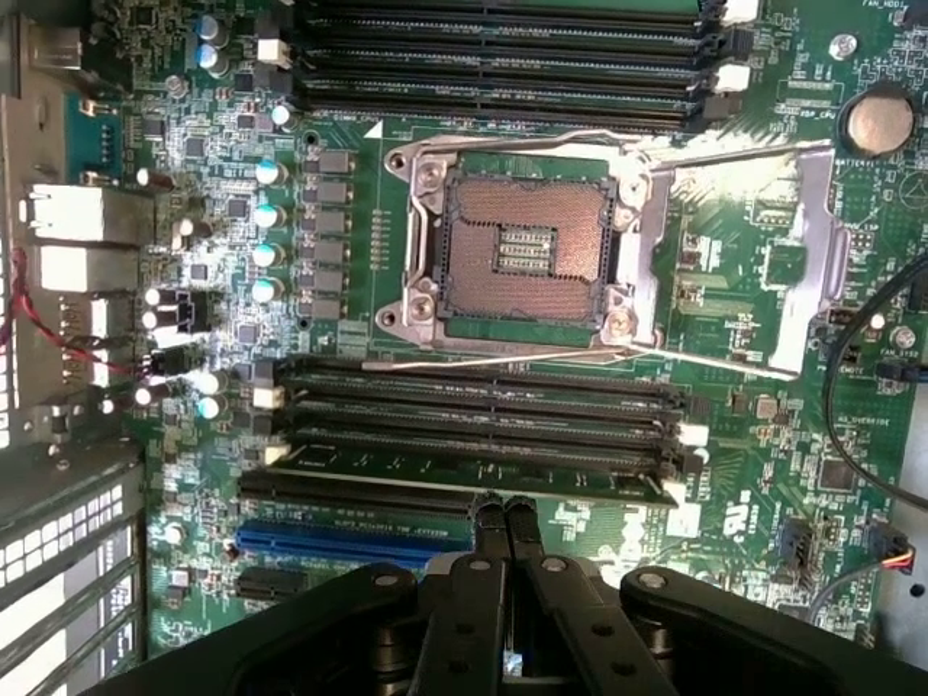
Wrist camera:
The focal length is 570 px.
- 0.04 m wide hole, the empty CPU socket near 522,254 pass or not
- no
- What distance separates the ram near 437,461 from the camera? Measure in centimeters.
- 20.4 cm
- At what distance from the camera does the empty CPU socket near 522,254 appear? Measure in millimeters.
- 201 mm
